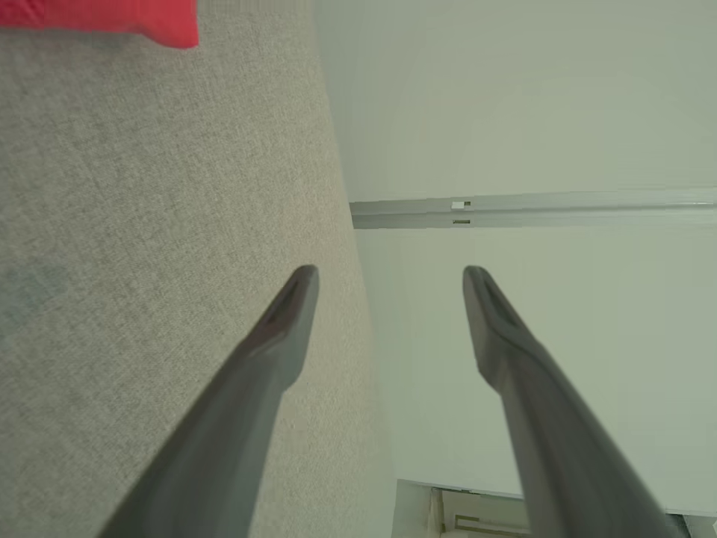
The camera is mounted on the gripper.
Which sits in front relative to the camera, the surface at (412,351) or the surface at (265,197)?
The surface at (265,197) is in front.
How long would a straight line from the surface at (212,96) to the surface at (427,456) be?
The distance is about 1.110 m.
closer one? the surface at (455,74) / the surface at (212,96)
the surface at (212,96)
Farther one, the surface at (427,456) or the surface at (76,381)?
The surface at (427,456) is the more distant one.
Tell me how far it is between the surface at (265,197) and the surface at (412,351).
Just about 0.711 m.
